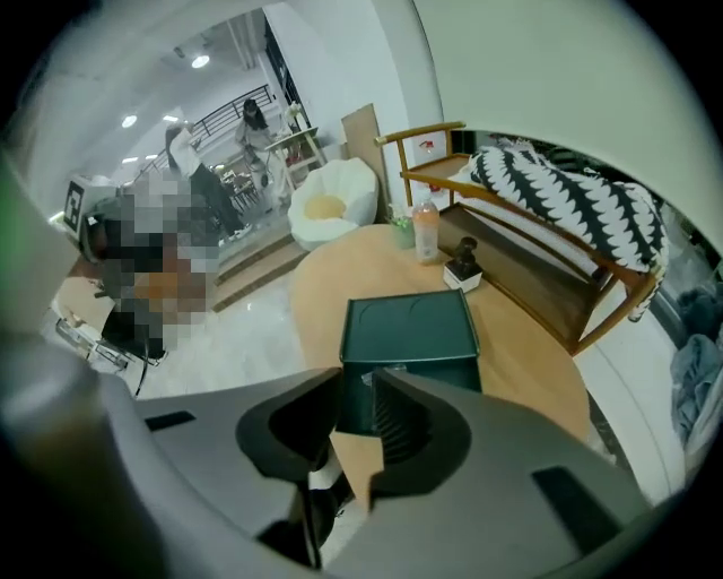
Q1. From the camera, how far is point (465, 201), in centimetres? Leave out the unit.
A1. 71.5

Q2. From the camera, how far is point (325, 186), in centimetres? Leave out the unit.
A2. 149.9

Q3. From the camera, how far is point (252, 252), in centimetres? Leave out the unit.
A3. 166.7

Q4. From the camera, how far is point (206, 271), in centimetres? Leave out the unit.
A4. 178.8

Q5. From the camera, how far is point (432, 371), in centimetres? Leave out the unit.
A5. 29.4

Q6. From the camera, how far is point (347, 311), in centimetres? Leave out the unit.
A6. 38.6

